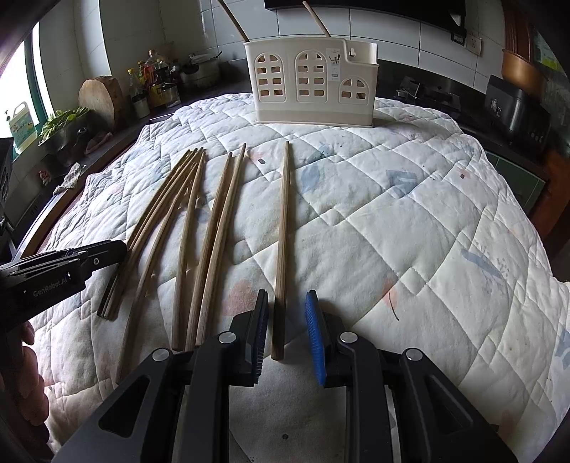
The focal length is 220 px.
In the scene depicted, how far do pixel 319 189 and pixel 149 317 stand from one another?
0.176 m

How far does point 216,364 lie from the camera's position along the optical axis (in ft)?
0.206

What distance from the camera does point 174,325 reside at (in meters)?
0.119

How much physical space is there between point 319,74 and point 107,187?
369 millimetres

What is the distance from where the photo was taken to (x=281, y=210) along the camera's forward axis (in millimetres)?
175

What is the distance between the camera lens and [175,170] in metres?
0.238

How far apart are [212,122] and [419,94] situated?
70.7 cm

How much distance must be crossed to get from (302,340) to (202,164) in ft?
0.736

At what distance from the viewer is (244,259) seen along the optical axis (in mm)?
153

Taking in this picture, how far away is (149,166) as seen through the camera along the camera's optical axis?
273mm

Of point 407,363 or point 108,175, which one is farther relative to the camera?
point 108,175

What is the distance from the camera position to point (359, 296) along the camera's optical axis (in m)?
0.128

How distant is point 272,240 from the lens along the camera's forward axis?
0.162 meters

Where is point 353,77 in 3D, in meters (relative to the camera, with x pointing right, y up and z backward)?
(0.098, 0.233, -0.233)

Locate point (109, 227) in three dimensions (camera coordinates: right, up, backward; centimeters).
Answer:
(-20.2, 1.8, -19.3)

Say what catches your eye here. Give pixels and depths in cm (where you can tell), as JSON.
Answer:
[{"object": "holder", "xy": [310, 86], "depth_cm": 25.6}, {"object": "round wooden block", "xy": [100, 96]}, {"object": "black appliance", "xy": [517, 110]}]

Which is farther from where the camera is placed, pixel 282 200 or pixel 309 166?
pixel 309 166

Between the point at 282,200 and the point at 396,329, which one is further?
the point at 282,200
